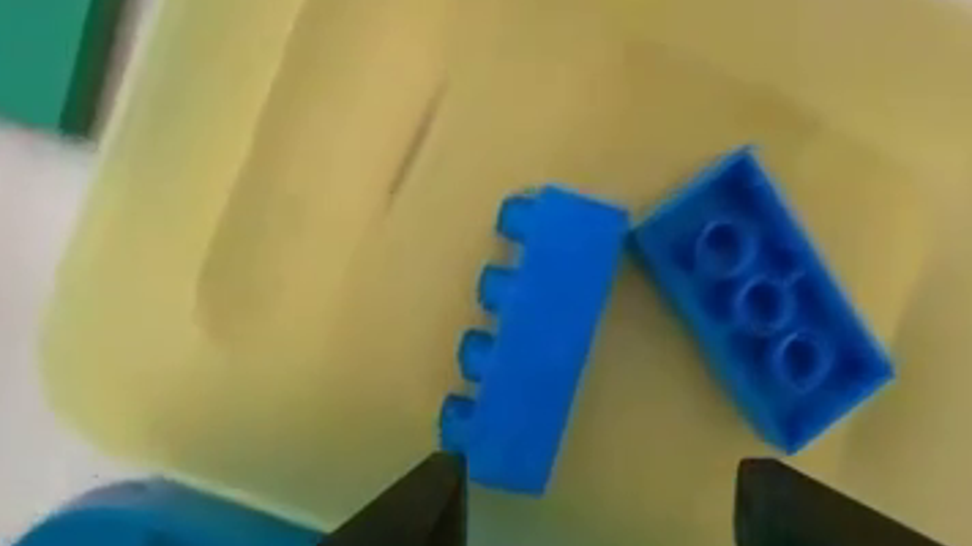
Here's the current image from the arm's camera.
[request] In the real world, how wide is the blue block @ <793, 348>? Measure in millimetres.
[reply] Just about 33 mm.
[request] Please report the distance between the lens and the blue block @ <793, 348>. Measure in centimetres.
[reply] About 20.3 cm.
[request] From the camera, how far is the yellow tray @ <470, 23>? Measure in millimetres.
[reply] About 208 mm.
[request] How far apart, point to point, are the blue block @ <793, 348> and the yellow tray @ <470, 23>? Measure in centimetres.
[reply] Close to 10.7 cm.
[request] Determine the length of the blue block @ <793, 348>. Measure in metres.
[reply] I'd guess 0.063 m.
